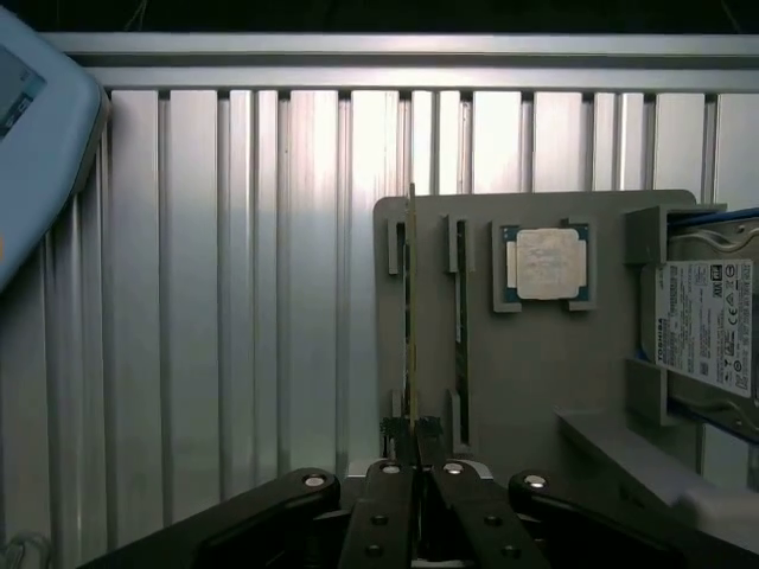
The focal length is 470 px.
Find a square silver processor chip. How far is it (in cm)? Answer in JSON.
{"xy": [547, 267], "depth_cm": 28.5}
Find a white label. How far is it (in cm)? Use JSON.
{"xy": [702, 295], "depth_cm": 23.3}
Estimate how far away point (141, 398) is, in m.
0.313
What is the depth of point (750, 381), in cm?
20.4
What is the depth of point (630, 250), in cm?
29.2
